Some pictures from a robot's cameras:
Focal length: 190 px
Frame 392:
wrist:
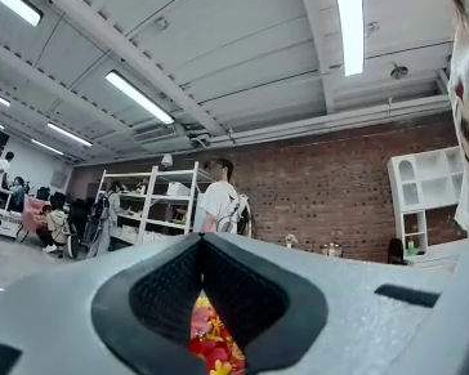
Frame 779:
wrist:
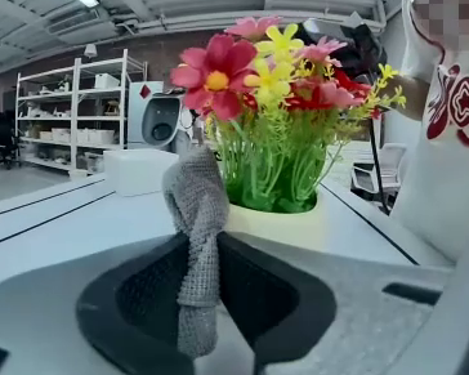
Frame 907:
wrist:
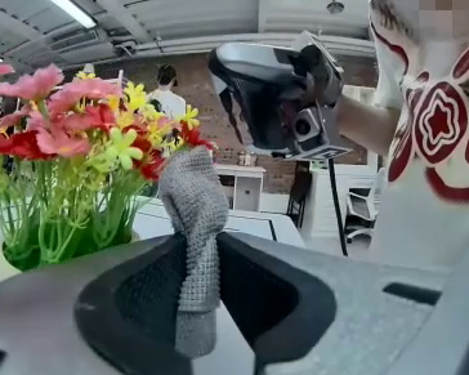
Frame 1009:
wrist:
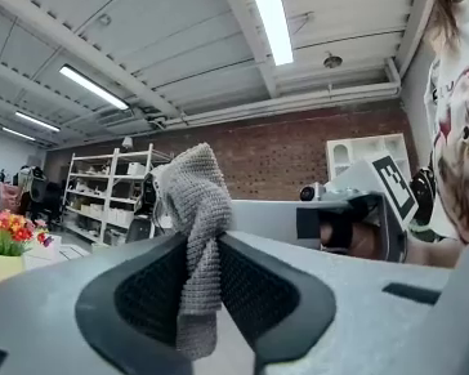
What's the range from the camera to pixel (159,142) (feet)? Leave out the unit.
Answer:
12.8
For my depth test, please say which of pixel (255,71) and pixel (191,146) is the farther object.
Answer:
pixel (191,146)
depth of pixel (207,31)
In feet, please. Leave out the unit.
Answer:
5.7
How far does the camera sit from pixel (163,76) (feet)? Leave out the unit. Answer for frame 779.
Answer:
8.9
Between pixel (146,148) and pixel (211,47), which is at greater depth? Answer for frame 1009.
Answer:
pixel (146,148)
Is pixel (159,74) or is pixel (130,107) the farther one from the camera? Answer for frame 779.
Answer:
pixel (159,74)
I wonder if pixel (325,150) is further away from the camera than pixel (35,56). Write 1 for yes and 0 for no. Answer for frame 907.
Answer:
0
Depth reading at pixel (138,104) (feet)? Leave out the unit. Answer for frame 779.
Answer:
7.5
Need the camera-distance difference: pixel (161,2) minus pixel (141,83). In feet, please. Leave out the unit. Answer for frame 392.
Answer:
-3.9
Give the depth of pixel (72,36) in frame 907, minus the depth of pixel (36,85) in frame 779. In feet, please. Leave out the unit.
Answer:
-1.9
